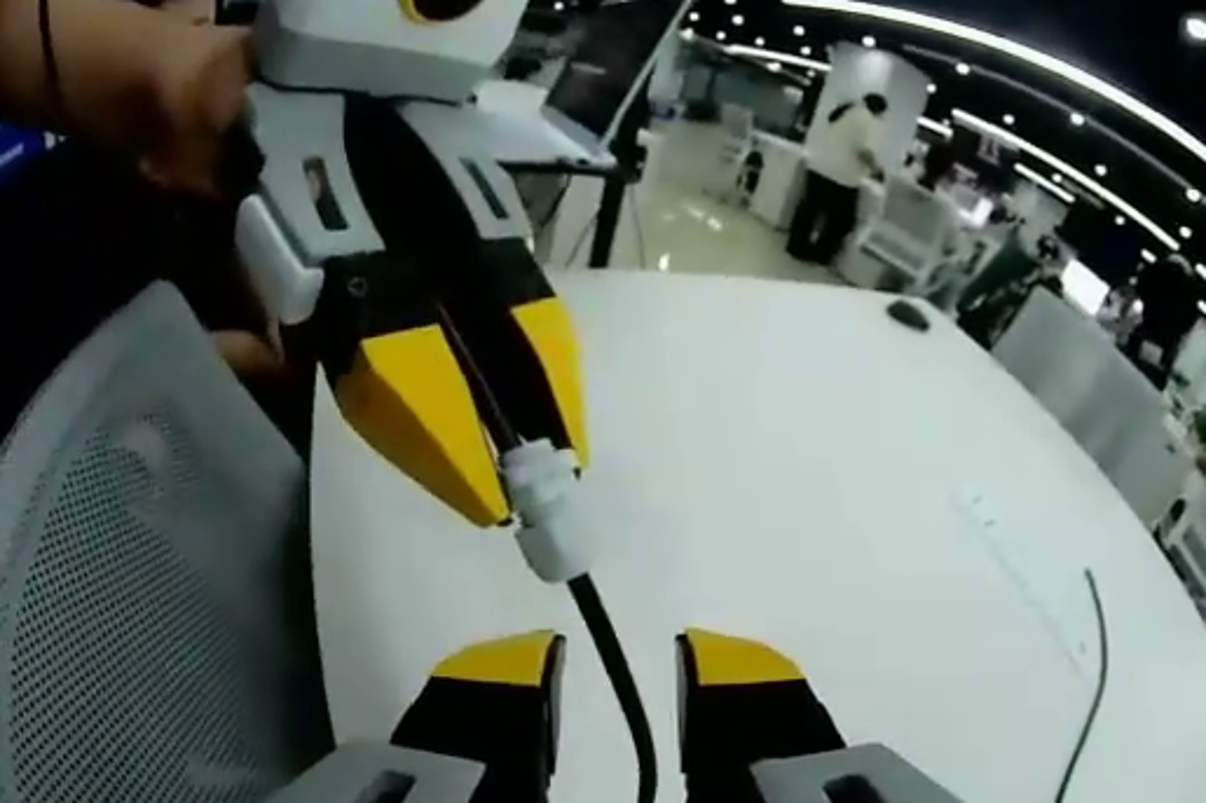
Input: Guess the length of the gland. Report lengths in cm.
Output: 3.4 centimeters
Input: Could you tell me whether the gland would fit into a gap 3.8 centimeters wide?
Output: Yes
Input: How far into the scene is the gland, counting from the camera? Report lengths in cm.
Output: 11.2 centimeters
